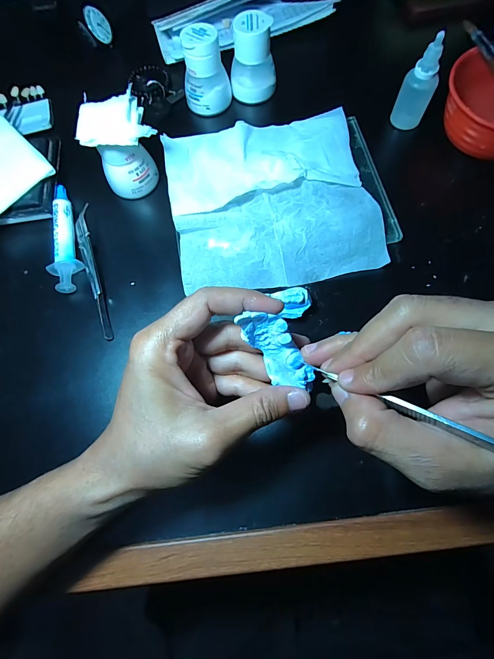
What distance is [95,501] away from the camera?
0.562ft

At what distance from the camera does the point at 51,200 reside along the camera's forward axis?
30.8cm

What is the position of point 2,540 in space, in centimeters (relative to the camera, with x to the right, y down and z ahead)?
(-13.1, 11.2, 16.8)

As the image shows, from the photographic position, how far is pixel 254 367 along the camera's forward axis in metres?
0.206

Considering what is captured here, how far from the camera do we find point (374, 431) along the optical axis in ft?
0.469

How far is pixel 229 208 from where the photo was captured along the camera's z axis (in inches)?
11.49

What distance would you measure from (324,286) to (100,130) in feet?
0.750

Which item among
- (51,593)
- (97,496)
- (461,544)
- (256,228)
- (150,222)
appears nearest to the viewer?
(97,496)

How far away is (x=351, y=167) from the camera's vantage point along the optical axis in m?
0.298

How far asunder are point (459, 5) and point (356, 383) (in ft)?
1.629

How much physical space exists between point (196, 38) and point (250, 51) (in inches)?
2.10

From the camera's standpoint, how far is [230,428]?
0.550ft

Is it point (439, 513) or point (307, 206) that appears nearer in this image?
point (439, 513)

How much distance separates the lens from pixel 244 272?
27.0cm

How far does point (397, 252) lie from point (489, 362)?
190 mm

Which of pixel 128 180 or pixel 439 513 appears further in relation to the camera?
pixel 128 180

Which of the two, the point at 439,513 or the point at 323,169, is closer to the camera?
the point at 439,513

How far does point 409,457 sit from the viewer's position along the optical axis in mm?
138

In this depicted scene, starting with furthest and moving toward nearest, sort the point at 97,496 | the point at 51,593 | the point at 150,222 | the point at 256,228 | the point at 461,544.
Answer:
the point at 51,593 > the point at 150,222 > the point at 256,228 > the point at 461,544 > the point at 97,496

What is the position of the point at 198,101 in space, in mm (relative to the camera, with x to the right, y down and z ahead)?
(-52, -242, 334)

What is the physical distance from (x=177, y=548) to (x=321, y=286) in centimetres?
22.9

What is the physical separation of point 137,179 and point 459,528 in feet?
1.259

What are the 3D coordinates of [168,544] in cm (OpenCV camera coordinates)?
(-5.5, 15.0, 21.9)
